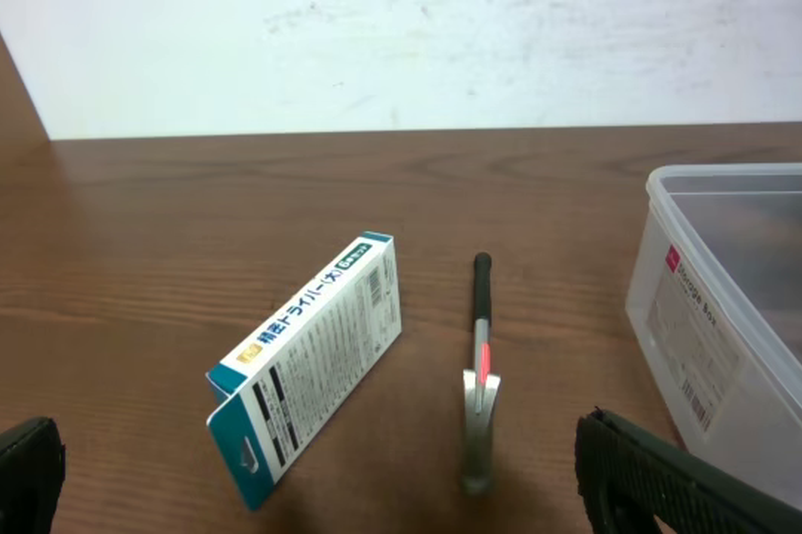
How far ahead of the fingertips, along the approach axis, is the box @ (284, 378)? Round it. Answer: Around 0.11m forward.
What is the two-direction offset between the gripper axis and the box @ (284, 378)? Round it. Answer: It's 0.02m left and 0.08m down.
